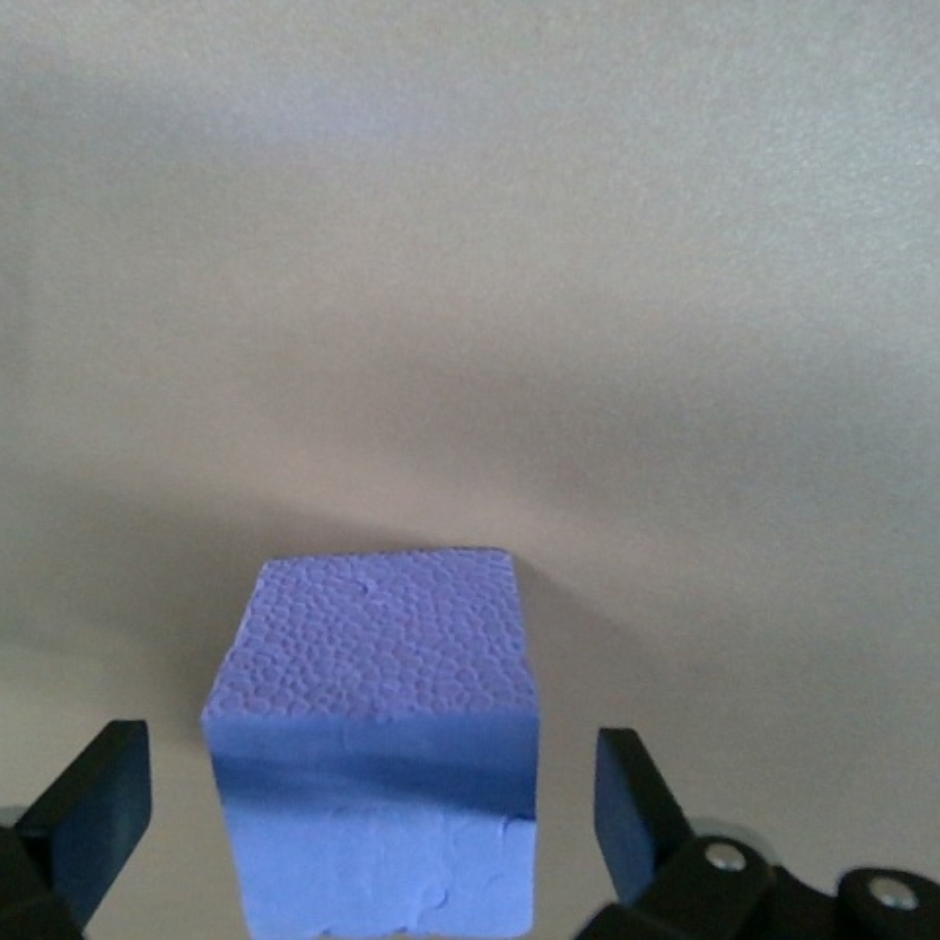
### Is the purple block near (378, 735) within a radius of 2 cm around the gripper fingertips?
no

